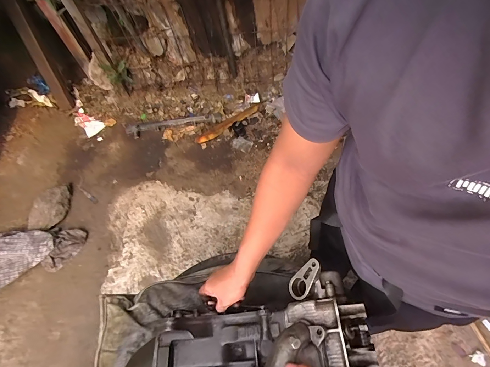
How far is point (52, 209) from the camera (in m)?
1.248
